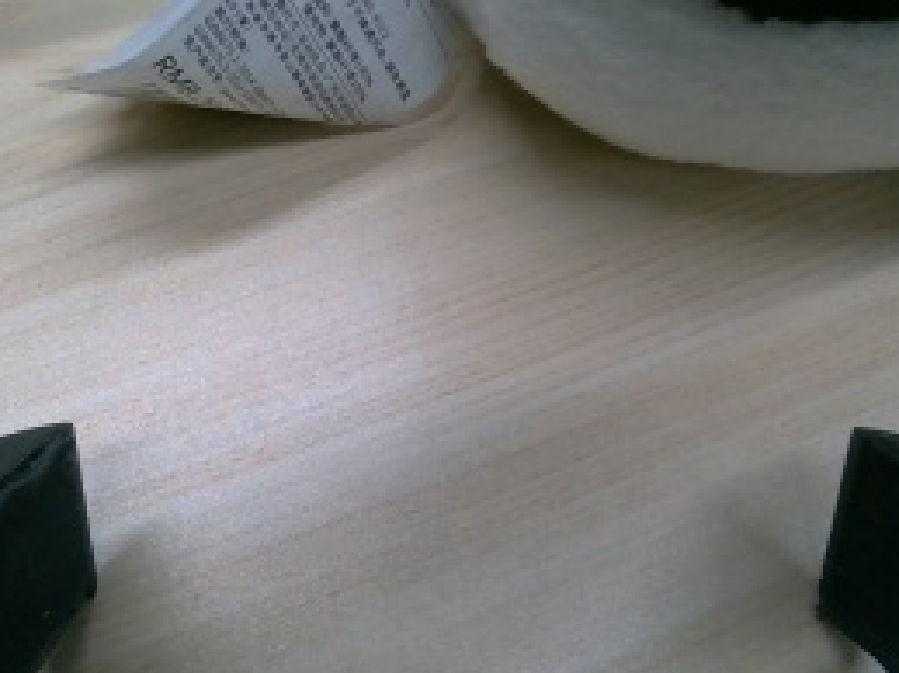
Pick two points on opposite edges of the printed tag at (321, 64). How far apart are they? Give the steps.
True size ≈ 5.5 cm
Edge pixels: (98, 64), (449, 64)
Size in pixels = 449 − 98 = 351 px
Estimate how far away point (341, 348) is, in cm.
11.2
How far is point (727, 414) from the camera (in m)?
0.107
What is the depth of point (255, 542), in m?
0.100
